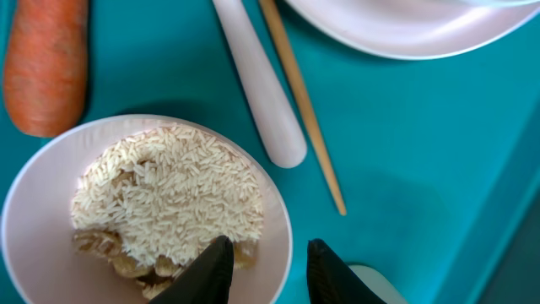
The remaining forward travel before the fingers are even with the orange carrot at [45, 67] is 4.9 cm.
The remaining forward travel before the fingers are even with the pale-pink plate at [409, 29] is 8.3 cm.
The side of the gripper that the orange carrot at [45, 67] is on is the left.
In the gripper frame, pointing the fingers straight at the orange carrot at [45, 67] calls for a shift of 9.5 cm to the left and 5.4 cm up.
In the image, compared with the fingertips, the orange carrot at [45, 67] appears higher.
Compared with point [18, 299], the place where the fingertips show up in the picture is higher.
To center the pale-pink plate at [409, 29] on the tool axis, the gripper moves 7.2 cm to the right and 6.7 cm up.
